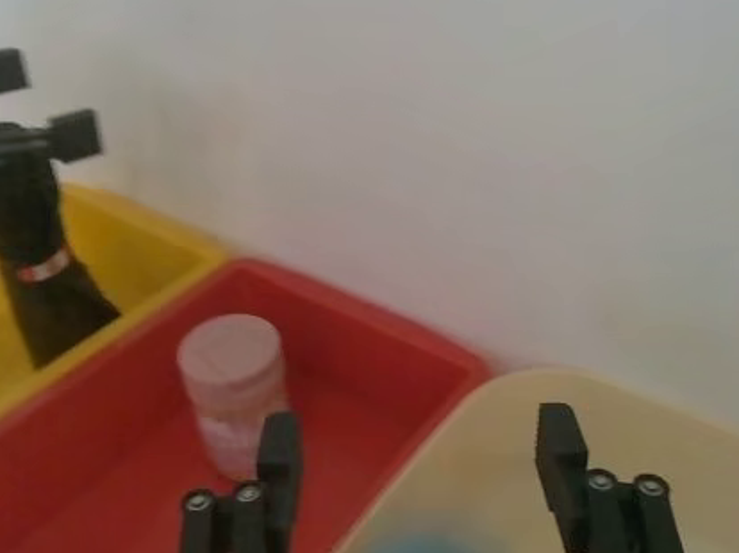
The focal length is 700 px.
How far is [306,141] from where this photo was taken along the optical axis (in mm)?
372

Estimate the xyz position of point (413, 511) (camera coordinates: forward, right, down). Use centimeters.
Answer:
(30.4, 1.9, 10.2)

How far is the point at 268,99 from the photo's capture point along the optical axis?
372 mm

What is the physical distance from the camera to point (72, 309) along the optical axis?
16.31 inches

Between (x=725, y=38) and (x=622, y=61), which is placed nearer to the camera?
(x=725, y=38)

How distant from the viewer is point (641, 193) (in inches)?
10.83

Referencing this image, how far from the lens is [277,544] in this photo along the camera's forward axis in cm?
14.4

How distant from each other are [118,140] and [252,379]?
22.7cm

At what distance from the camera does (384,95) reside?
326 mm

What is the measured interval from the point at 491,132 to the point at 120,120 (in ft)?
0.885

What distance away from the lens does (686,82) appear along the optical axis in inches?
9.57

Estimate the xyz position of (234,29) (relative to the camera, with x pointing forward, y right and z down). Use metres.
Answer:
(0.361, -0.069, -0.127)

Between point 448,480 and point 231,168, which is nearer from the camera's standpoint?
point 448,480

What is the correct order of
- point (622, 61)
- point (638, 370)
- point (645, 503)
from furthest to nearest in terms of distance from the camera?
point (638, 370) → point (622, 61) → point (645, 503)

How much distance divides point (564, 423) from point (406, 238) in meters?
0.211

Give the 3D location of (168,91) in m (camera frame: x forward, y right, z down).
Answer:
(0.418, -0.119, -0.110)

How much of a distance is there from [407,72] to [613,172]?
100 millimetres

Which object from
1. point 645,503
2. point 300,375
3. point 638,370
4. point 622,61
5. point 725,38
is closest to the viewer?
point 645,503

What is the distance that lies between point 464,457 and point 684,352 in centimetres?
11.1

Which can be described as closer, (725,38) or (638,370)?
(725,38)

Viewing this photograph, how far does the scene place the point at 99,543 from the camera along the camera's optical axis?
1.170ft

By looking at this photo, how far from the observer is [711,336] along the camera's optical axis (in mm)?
290

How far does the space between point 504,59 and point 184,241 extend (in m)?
0.251
